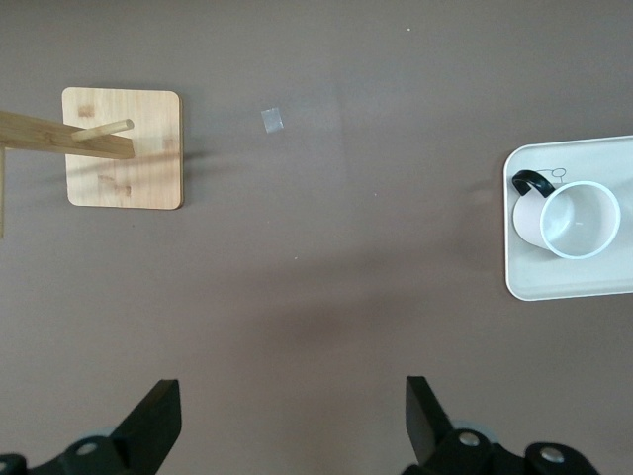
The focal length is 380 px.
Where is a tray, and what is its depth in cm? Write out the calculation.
Position in the image: (537, 276)
Edge pixels: (567, 142), (571, 297)
Size in the image = √((571 - 567)² + (297 - 142)²) = 155 px
Real size ≈ 22.1 cm
Depth = focal length · real size / size in the image = 380 · 22.1 / 155 = 54.2 cm
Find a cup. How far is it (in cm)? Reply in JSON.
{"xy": [570, 220], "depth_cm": 53.9}
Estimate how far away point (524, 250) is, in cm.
54.5
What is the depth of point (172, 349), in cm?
58.0
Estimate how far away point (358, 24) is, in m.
0.506
